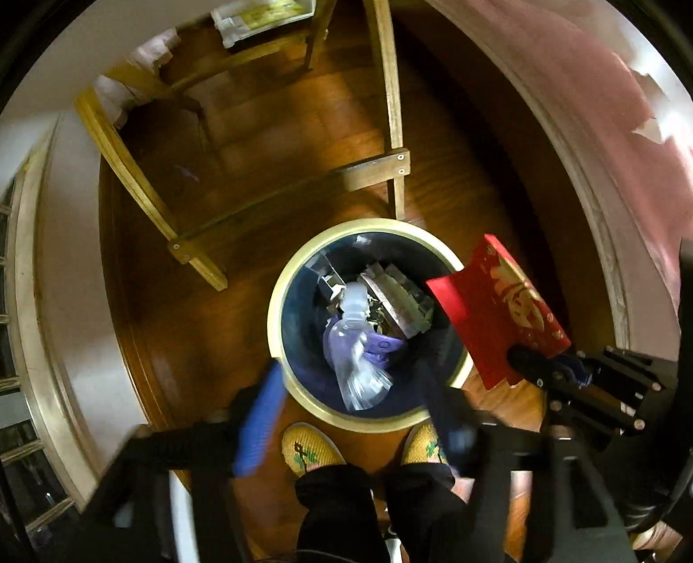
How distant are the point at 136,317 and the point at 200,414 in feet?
0.899

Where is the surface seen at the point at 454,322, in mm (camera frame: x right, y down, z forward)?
(72, 27, 173)

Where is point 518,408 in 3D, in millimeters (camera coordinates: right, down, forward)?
(429, 309, 528)

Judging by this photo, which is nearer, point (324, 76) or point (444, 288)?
point (444, 288)

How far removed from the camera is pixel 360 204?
1.807ft

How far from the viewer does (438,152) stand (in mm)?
569

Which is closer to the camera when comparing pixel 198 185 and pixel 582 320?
pixel 582 320

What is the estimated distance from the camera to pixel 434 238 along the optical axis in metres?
0.297

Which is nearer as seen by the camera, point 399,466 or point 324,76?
point 399,466

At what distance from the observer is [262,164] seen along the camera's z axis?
1.831 ft

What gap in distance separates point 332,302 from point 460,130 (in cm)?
53.7

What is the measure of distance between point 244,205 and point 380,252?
213mm

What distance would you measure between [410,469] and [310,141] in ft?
2.411

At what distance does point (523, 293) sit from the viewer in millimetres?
142

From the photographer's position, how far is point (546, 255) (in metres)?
0.557

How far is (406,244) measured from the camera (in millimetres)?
327

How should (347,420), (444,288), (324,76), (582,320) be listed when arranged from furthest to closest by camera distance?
1. (324,76)
2. (582,320)
3. (347,420)
4. (444,288)

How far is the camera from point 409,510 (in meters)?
0.338

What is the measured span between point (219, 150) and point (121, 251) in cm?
35.1

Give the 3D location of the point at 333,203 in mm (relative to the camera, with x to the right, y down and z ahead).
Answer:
(-27, -160, 549)

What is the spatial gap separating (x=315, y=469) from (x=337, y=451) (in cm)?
6.6

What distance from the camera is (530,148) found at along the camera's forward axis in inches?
13.84

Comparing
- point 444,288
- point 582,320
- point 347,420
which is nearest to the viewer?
point 444,288
